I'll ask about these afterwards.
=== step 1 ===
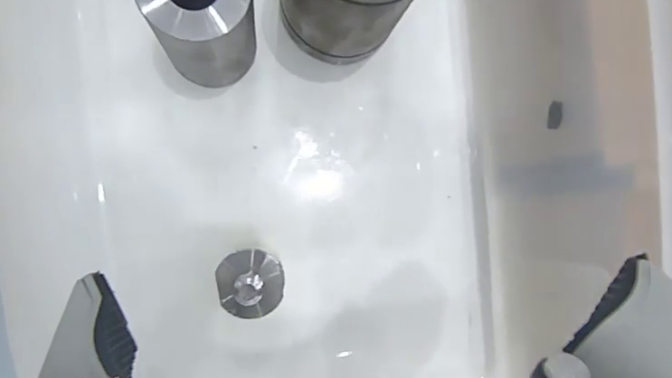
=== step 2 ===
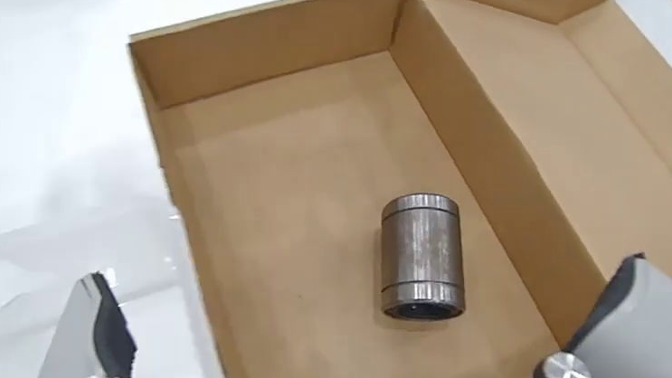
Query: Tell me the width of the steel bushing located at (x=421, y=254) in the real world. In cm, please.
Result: 5.0 centimetres
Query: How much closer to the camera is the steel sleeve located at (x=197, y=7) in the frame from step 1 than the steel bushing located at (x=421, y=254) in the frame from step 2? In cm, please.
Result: 11.4 centimetres
